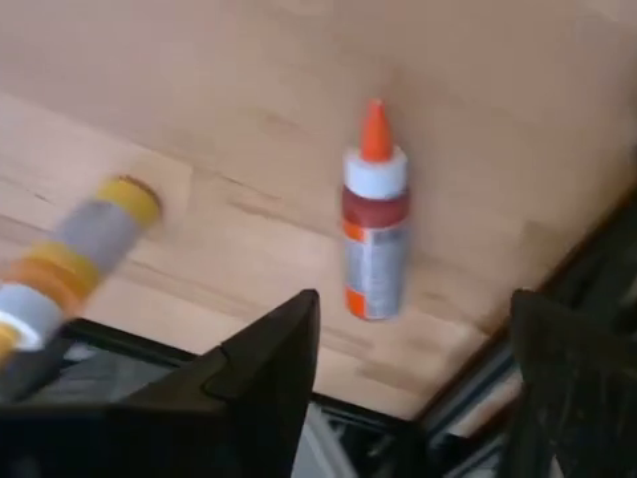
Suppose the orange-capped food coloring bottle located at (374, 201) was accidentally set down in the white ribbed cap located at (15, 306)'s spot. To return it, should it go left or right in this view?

right

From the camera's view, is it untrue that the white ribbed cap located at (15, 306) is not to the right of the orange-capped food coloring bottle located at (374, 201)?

no

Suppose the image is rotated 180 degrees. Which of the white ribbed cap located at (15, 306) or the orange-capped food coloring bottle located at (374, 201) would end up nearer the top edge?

the white ribbed cap

